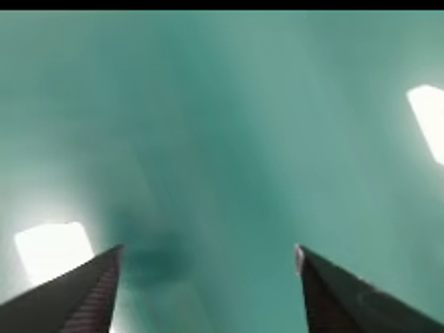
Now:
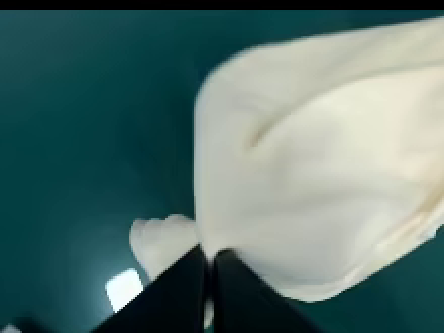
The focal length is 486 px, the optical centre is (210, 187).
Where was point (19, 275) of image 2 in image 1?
out of view
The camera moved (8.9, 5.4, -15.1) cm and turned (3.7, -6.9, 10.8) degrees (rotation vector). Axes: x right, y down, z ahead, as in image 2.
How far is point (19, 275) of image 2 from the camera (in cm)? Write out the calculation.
Match in image 1: out of view, so can't triangulate
Estimated depth: about 49.2 cm
